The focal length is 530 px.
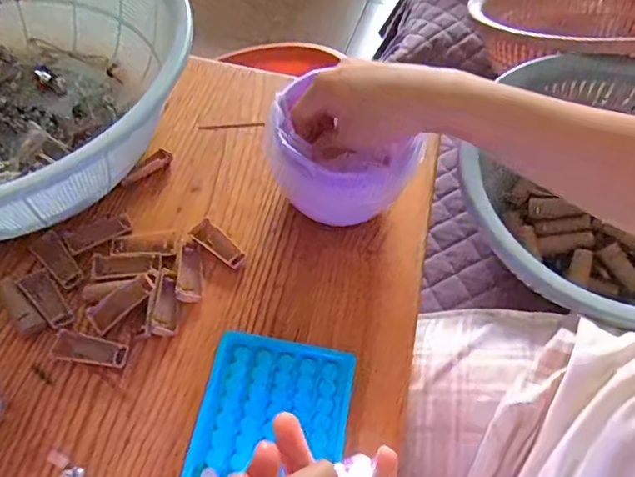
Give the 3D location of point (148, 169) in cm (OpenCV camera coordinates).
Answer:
(-14.5, -5.9, 45.1)

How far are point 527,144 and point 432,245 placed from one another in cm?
24.6

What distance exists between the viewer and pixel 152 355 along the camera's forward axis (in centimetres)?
36.9

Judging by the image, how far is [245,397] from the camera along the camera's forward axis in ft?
1.16

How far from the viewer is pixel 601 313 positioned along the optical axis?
398 mm

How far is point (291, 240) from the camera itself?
426 millimetres

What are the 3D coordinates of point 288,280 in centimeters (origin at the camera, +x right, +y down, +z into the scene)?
(-2.2, 3.3, 41.0)

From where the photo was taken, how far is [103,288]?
0.39 metres

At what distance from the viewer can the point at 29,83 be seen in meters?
0.48

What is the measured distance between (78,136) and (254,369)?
25.6 cm

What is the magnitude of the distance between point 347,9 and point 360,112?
1.33 m

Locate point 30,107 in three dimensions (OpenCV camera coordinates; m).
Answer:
(-0.253, -0.115, 0.464)

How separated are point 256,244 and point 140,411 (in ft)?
0.49

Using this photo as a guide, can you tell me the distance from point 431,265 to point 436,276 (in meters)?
0.01

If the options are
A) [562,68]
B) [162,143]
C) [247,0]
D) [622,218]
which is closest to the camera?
[622,218]

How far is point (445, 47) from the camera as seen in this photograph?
0.76 m

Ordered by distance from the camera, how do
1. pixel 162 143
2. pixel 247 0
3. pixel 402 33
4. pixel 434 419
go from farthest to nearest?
pixel 247 0 → pixel 402 33 → pixel 162 143 → pixel 434 419

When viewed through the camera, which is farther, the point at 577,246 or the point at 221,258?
the point at 577,246

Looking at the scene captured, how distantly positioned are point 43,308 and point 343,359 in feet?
0.71

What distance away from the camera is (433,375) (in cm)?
38.8

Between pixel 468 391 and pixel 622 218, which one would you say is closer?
pixel 622 218

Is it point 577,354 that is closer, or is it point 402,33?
point 577,354

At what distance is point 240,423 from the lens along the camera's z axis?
344 millimetres
